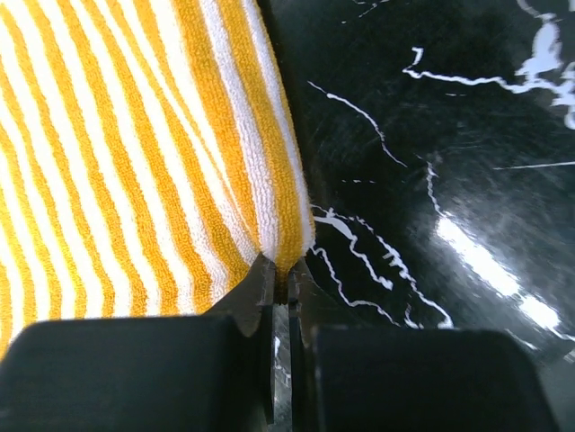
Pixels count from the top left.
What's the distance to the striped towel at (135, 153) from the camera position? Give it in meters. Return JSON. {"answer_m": 0.162}
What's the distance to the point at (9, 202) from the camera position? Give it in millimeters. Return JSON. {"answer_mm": 186}
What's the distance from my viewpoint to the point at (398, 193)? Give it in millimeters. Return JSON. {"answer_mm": 143}
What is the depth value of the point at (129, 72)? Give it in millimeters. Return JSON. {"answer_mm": 159}
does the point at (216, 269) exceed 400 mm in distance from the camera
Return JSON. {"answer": false}
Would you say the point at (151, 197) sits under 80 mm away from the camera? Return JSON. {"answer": false}
